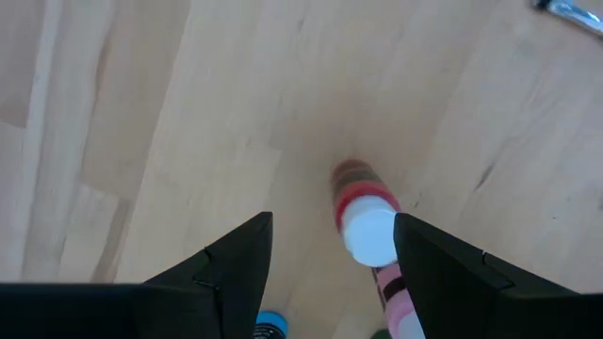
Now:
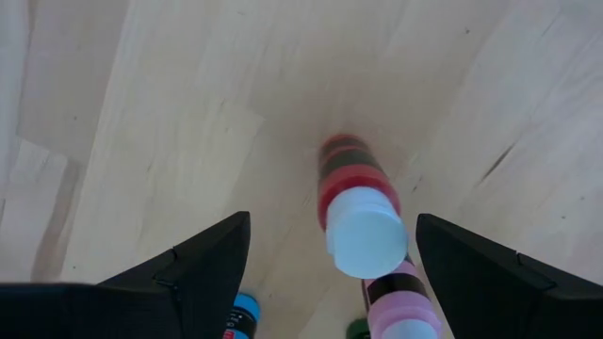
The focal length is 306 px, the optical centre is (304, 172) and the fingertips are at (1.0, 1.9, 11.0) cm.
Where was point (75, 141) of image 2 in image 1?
[126, 183]
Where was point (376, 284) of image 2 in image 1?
[390, 286]
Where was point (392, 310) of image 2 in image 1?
[402, 305]
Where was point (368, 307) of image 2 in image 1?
[385, 306]
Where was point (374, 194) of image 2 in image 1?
[378, 200]
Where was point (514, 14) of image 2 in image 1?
[481, 53]
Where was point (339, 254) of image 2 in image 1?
[356, 250]
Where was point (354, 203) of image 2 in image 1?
[363, 207]
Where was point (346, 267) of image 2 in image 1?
[361, 259]
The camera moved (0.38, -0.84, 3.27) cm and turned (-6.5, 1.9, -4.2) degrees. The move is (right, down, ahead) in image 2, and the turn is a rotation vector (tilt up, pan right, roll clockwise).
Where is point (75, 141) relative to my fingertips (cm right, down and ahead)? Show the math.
In image 1: (126, 183)
Lens distortion: small
Corrected for the turn = (126, 183) rotated by (6.5, -1.9, 4.2) degrees = (112, 134)
Disparity in x = 112 - 75 = 37 px
Pixels from centre = 112 - 304 = -192 px
Depth = (focal length · move right - pixels from centre · move ahead) / disparity = (306 · 0.38 - (-192) · 3.27) / 37 = (116.28 - (-627.84)) / 37 = 744.12 / 37 = 20.1 cm
Right of the camera ≈ -15.2 cm
Down from the camera ≈ -2.1 cm
Offset = (right, down, depth) - fingertips = (-15.2, -2.1, 20.1) - (1.0, 1.9, 11.0) = (-16.2, -4.0, 9.1) cm
If I closed now, would that point be between the fingertips? no
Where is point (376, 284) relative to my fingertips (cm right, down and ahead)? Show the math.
In image 1: (390, 286)
Lens distortion: small
Corrected for the turn = (390, 286) rotated by (6.5, -1.9, 4.2) degrees = (369, 252)
Disparity in y = 252 - 284 = -32 px
Pixels from centre = 252 - 172 = 80 px
Depth = (focal length · move down - pixels from centre · move ahead) / disparity = (306 · (-0.84) - 80 · 3.27) / (-32) = (-257.04 - 261.6) / (-32) = -518.64 / (-32) = 16.2 cm
Right of the camera = (x - centre x) · depth / focal length = (376 - 304) · 16.2 / 306 = 3.8 cm
Down from the camera = (y - centre y) · depth / focal length = (284 - 172) · 16.2 / 306 = 5.9 cm
Offset = (right, down, depth) - fingertips = (3.8, 5.9, 16.2) - (1.0, 1.9, 11.0) = (2.8, 4.0, 5.2) cm
If I closed now, would that point be between the fingertips? no
